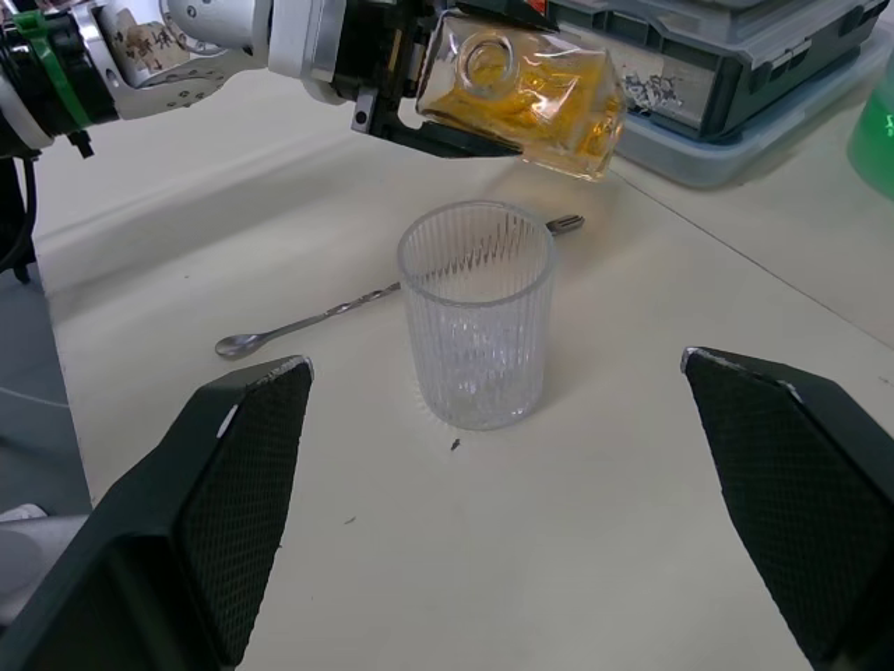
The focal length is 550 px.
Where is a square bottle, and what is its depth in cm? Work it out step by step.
Location: (524, 91)
Endpoints: (436, 58), (621, 125)
Size in the image = sqrt((621 - 436)^2 + (125 - 58)^2) = 197 px
True size ≈ 8.9 cm
Depth = focal length * true size / size in the image = 550 * 8.9 / 197 = 24.8 cm
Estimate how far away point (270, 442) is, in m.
0.081
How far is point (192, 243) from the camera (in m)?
0.389
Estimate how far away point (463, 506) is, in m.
0.252
